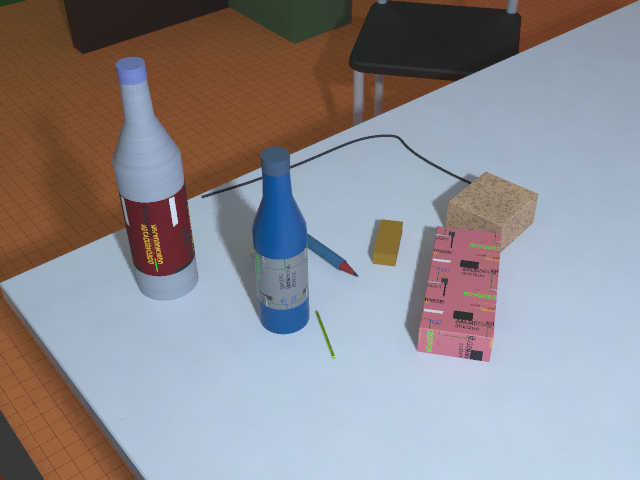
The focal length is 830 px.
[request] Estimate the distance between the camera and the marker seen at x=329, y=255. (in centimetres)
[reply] It's roughly 105.5 cm from the lens.
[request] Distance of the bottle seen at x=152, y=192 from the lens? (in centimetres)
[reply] The depth is 91.3 cm.
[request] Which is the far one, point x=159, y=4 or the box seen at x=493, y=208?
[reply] Point x=159, y=4, by depth.
